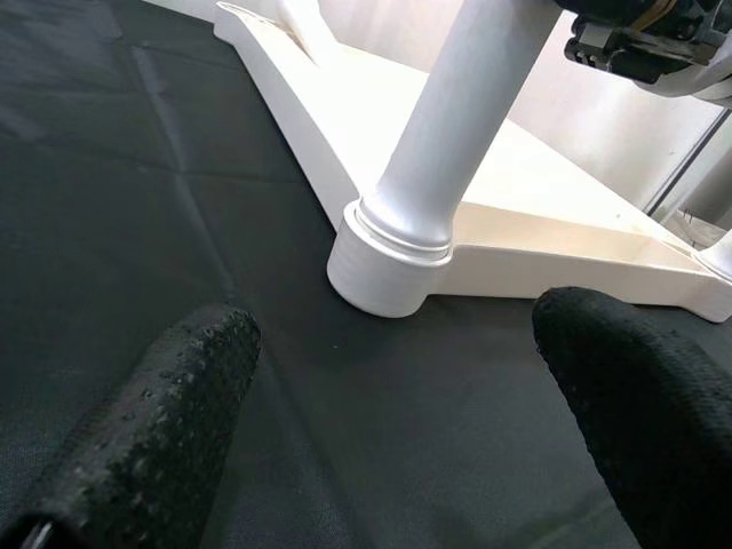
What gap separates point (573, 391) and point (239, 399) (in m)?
0.06

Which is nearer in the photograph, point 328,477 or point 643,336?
point 643,336

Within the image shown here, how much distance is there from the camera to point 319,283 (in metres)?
0.24

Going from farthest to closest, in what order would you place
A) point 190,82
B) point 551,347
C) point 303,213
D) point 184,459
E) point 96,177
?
point 190,82, point 303,213, point 96,177, point 551,347, point 184,459

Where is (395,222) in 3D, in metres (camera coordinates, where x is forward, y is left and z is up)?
(0.218, -0.011, 0.024)

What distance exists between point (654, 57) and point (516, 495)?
187mm

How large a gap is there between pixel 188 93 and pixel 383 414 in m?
0.32

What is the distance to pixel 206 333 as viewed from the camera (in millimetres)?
79

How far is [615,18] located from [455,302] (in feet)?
0.53

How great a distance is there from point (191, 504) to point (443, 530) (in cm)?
11.7

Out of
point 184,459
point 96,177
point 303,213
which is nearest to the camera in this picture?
point 184,459

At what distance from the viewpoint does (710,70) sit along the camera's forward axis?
0.21m

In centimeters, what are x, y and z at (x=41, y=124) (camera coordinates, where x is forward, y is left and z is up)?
(25.7, 18.4, 8.3)

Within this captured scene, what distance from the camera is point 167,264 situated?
0.21m

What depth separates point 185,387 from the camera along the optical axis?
6.6cm

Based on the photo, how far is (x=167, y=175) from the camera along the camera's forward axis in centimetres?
26.7

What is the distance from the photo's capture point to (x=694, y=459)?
2.35 inches

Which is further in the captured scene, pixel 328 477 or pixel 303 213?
pixel 303 213

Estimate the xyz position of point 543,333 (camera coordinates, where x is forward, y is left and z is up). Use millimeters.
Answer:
(96, -35, -12)

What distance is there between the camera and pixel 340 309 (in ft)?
0.76

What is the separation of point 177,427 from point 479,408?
173mm

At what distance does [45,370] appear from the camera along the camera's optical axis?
0.478 ft

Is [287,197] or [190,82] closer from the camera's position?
[287,197]
